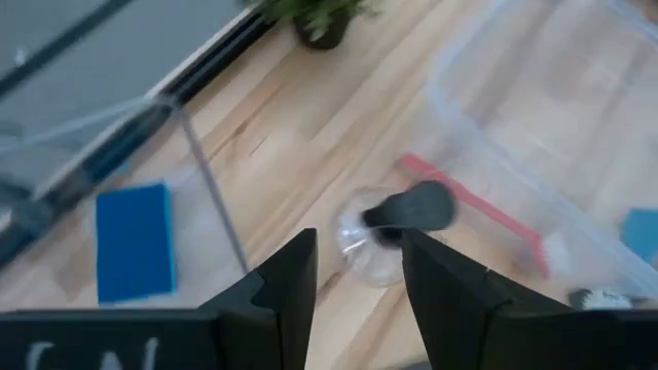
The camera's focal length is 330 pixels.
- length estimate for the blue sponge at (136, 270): 0.101 metres
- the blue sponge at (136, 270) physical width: 0.066 metres
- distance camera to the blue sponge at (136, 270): 0.300 metres
